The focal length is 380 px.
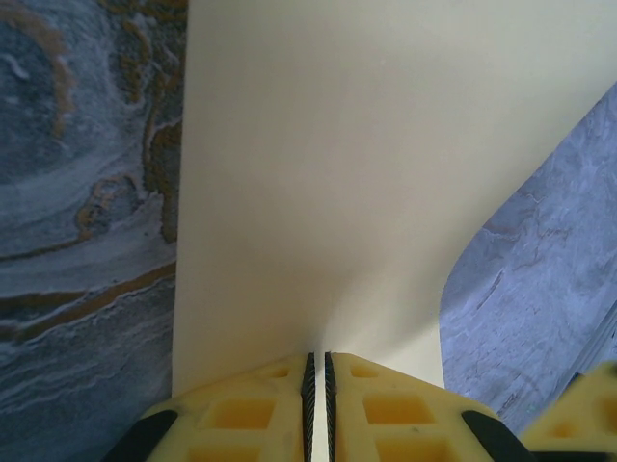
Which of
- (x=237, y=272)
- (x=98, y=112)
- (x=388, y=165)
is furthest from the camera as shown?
(x=388, y=165)

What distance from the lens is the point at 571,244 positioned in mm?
248

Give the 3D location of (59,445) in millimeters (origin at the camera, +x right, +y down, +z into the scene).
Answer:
(-39, 33, 58)

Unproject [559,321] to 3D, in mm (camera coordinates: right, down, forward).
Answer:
(190, 70, 288)

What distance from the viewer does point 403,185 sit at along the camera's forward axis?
10.1 cm

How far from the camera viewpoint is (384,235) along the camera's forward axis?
101 mm

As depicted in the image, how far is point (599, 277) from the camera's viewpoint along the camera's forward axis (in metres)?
0.358

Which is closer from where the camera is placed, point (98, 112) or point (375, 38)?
point (98, 112)

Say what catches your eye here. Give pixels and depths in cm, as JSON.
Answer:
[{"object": "paper", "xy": [337, 173], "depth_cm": 8.3}]

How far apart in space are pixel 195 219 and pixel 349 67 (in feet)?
0.141

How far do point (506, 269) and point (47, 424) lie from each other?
0.177 m

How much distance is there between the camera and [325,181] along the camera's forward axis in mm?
81

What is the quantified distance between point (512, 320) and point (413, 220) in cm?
13.2

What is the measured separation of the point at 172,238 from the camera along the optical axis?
0.202ft

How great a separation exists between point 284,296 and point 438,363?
96 mm

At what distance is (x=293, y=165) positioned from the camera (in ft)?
0.244

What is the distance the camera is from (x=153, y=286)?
0.062 metres

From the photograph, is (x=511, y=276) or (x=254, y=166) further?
(x=511, y=276)
